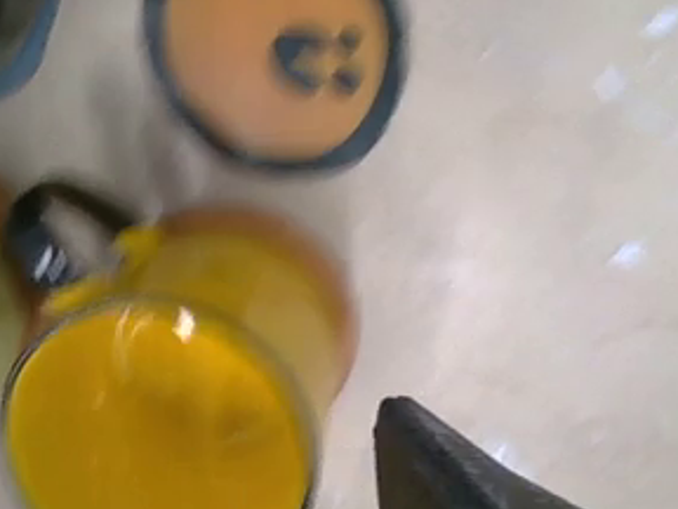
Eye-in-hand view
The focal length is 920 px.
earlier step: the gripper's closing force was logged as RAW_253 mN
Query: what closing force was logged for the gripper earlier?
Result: the logged closing force was RAW_253 mN.
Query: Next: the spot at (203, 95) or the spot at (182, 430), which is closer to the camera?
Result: The spot at (182, 430).
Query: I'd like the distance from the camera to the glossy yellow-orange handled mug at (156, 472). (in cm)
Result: About 25.4 centimeters.
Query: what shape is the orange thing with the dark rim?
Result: it's round, like a disc.
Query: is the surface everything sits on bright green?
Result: no, it's a pale off-white.
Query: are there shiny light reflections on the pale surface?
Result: yes, there are a few bright glints on it.
